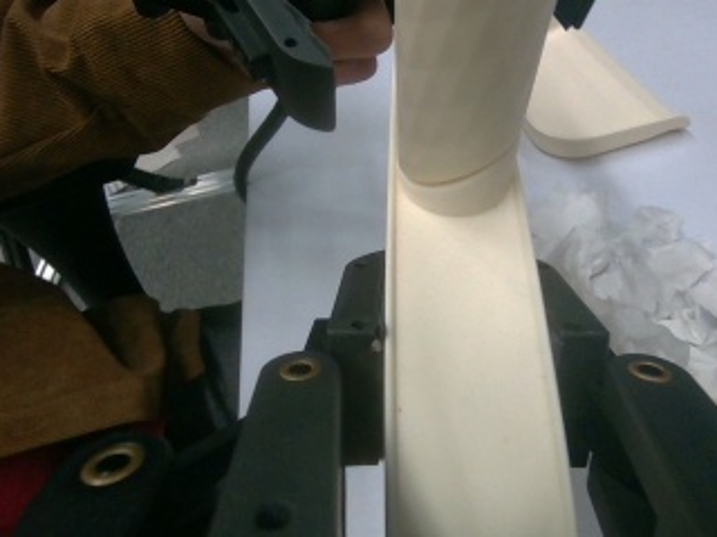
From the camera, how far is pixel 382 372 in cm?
7.7

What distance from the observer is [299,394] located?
2.61 inches

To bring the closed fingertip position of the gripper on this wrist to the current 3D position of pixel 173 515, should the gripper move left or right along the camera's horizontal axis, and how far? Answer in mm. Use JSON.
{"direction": "left", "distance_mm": 40}

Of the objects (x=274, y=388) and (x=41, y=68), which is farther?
(x=41, y=68)

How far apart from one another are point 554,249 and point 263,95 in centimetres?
30.9

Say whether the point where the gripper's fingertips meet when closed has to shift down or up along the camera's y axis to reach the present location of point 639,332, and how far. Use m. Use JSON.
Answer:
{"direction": "down", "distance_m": 0.022}

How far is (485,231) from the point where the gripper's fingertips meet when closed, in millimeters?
25

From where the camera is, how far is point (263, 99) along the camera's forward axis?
0.453 meters

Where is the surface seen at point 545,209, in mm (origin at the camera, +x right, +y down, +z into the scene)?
(120, -38, 304)

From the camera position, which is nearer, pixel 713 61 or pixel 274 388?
pixel 274 388

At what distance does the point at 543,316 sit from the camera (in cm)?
7.9

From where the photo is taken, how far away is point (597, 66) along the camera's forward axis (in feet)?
1.260

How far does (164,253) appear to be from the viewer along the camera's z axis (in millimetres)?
1353

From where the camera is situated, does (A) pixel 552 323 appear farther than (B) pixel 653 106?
No

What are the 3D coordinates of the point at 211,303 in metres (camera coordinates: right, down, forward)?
(-0.351, 0.084, 1.207)

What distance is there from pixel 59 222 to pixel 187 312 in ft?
0.474

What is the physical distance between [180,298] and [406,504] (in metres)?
1.255

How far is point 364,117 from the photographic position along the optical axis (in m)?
0.410

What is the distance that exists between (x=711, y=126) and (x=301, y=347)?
1.031 feet

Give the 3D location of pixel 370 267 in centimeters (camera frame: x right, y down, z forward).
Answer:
(0.3, 0.0, 9.8)

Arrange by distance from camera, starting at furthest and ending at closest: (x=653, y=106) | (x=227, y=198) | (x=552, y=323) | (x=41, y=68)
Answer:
(x=227, y=198) > (x=653, y=106) > (x=41, y=68) > (x=552, y=323)

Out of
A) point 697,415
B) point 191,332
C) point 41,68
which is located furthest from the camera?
point 191,332

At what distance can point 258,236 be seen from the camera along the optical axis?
35.3cm

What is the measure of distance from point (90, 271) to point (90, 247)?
26mm

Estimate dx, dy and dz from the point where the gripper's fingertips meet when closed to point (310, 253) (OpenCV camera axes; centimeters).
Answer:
(-5.0, -1.6, 21.9)

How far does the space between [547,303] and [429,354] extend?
0.025 meters

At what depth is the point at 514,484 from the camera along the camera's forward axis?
0.065 metres
